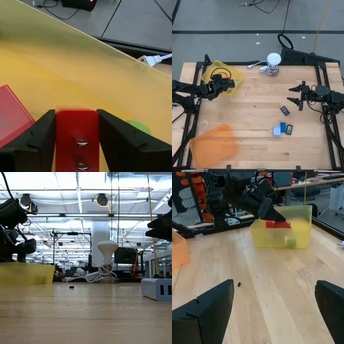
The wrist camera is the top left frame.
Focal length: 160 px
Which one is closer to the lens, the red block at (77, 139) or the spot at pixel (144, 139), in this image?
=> The spot at pixel (144, 139)
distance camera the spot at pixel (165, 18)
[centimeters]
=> Approx. 294.0 cm
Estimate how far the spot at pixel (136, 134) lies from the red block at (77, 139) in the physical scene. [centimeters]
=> Approx. 3.5 cm
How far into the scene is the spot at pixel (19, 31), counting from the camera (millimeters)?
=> Approx. 181 mm
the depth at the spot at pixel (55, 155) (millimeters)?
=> Approx. 90 mm
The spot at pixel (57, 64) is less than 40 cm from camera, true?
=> Yes
